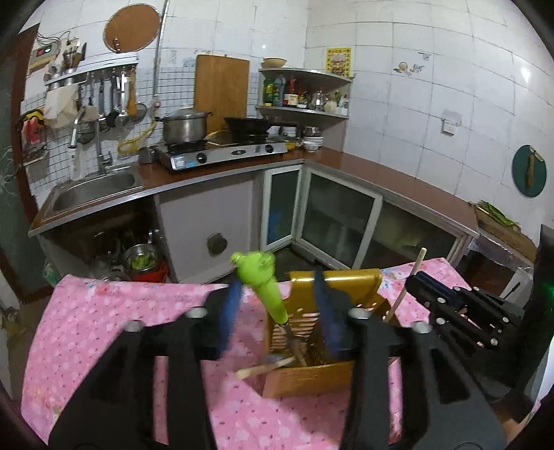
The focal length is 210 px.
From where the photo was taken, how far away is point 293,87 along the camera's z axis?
1394mm

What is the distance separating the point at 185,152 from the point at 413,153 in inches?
57.73

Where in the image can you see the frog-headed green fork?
(263, 284)

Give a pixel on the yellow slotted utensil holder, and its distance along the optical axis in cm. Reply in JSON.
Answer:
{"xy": [311, 374], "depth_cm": 16.2}

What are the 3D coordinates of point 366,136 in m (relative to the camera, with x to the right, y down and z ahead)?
(0.706, -0.666, 1.499)

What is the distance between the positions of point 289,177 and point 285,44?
1.272 meters

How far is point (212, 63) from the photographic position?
43.66 inches

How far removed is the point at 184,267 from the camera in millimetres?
1086

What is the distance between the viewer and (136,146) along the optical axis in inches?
40.56

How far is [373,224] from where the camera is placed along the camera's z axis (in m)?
1.089

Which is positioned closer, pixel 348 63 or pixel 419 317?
pixel 419 317

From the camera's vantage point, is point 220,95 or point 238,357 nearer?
point 238,357

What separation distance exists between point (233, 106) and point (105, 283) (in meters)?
1.428

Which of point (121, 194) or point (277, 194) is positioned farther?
point (277, 194)

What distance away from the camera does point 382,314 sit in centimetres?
22.6

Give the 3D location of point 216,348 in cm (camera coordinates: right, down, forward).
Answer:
(-2.4, 5.0, 7.1)

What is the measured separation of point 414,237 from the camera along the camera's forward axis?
3.182ft

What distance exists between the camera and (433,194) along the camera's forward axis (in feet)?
3.391

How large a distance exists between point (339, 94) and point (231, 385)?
5.988ft
